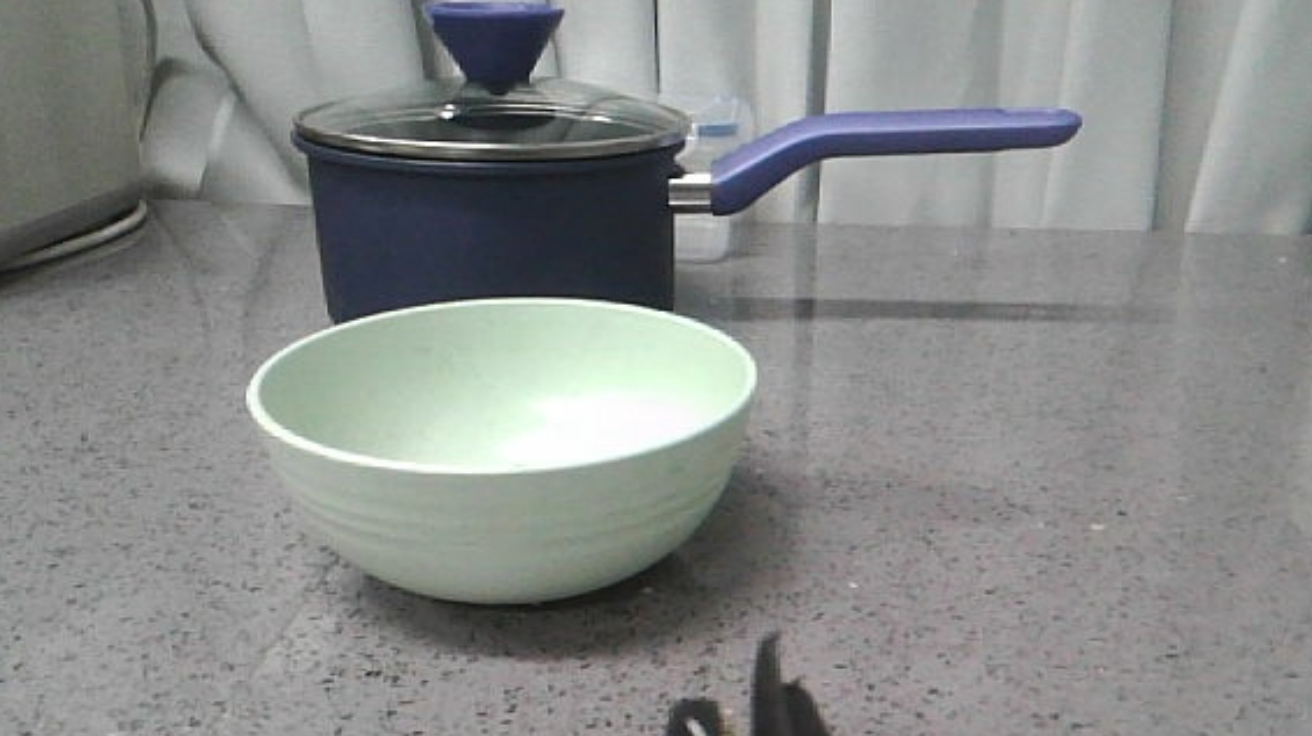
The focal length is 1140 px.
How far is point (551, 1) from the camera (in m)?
0.70
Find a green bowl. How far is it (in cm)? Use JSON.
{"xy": [414, 474], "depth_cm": 25.4}
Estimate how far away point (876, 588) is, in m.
0.32
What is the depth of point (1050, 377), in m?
0.48
